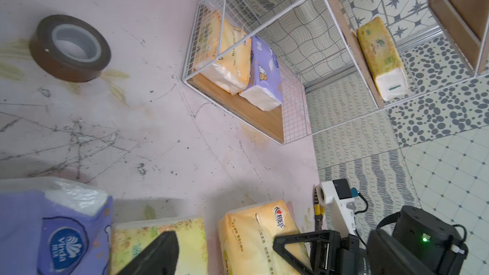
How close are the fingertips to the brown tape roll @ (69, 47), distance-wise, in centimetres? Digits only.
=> 26.7
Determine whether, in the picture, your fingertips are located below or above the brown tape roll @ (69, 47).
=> below
